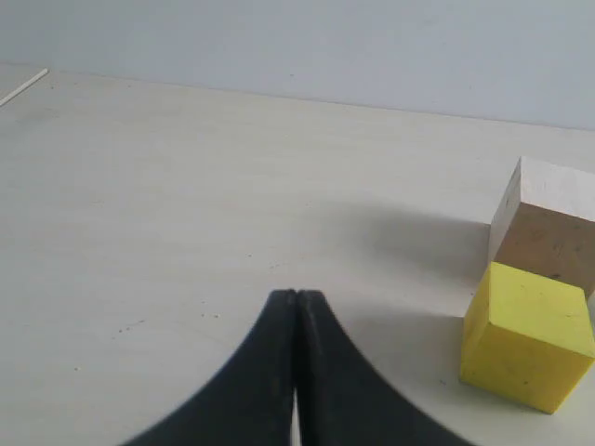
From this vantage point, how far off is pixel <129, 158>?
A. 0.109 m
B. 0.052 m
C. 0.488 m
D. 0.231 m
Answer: C.
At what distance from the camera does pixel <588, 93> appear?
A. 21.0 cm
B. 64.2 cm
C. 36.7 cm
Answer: B.
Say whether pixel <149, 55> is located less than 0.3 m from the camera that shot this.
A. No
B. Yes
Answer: A.
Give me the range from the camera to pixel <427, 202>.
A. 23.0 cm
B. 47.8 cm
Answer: B.
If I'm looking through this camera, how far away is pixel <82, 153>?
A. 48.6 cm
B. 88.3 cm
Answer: A.
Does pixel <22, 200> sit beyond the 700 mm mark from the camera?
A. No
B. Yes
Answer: A.
